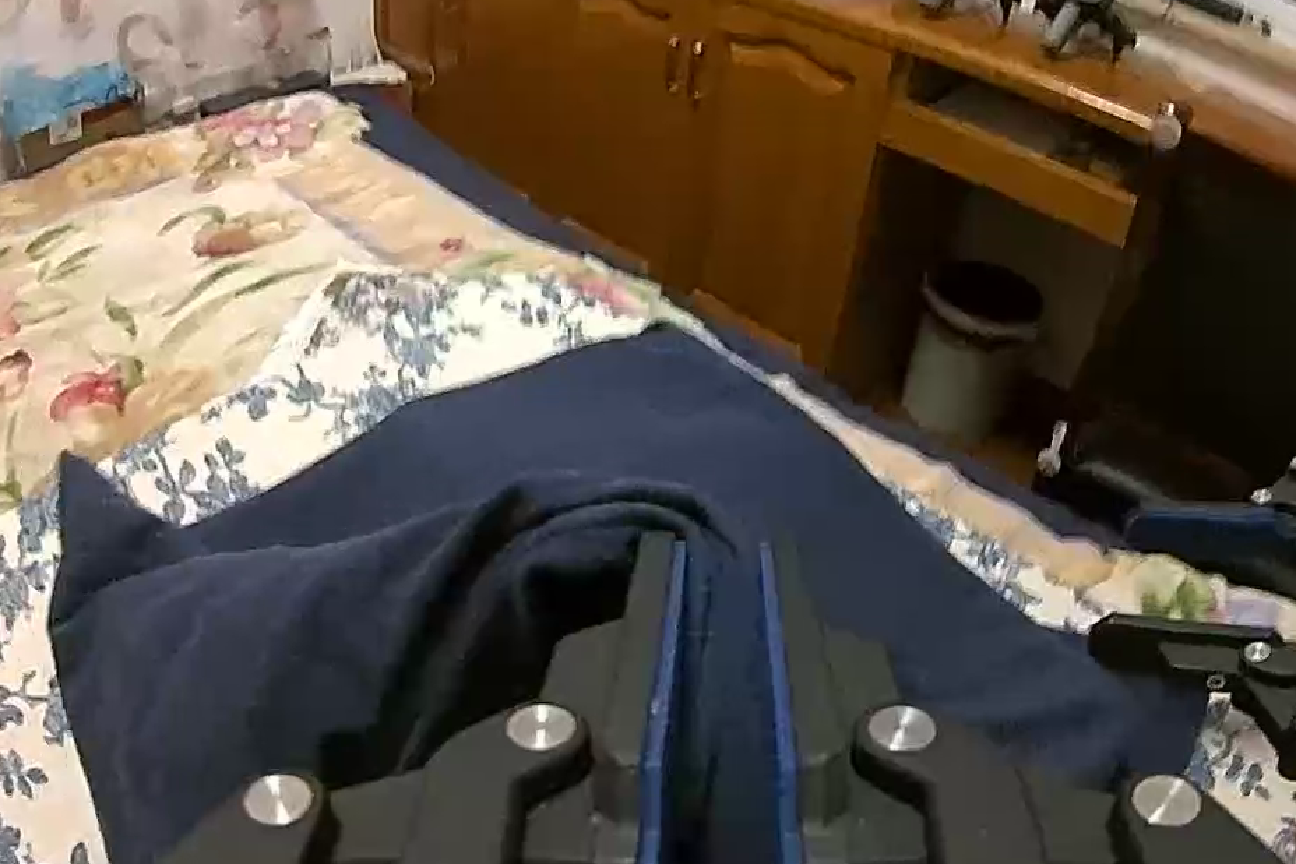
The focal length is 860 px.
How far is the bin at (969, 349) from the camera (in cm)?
158.5
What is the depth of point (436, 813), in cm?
6.2
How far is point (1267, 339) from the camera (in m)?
0.704
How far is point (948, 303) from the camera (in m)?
1.514
